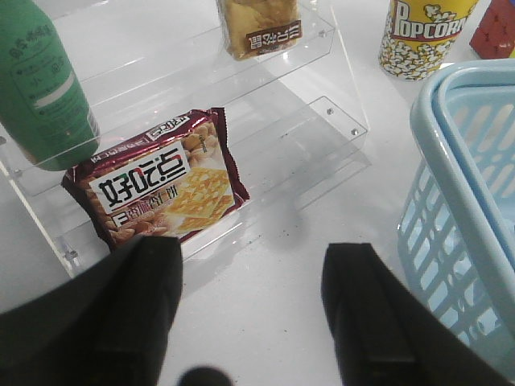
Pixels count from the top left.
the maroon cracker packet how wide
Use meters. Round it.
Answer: About 0.14 m, judging by the image.
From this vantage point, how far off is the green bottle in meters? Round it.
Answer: 0.27 m or so.
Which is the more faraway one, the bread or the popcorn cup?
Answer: The popcorn cup is further.
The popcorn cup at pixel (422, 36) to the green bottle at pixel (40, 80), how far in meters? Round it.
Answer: About 0.45 m.
